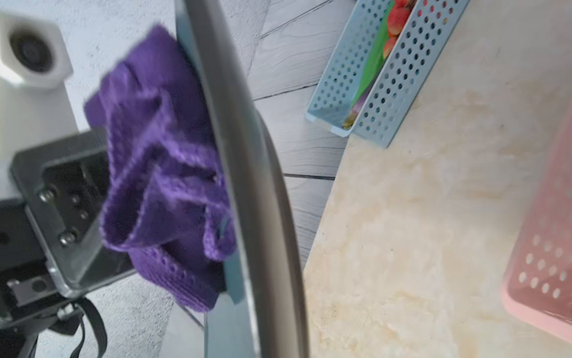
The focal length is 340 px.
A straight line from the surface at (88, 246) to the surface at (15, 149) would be seven centimetres long.
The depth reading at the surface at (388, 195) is fifty-two centimetres.
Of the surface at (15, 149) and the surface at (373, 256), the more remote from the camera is the surface at (373, 256).
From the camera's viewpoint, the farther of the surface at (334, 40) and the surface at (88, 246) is the surface at (334, 40).
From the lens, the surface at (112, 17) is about fifty-two centimetres away.
